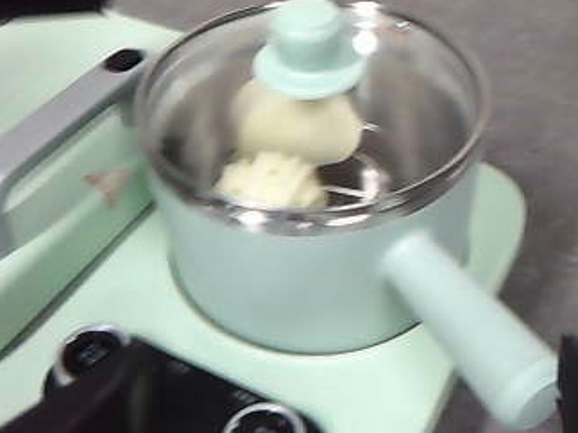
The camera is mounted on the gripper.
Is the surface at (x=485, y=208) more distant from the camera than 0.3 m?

Yes

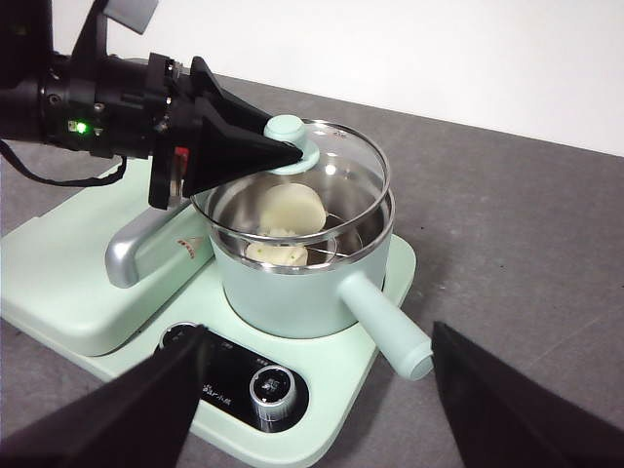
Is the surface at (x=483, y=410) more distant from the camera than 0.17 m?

No

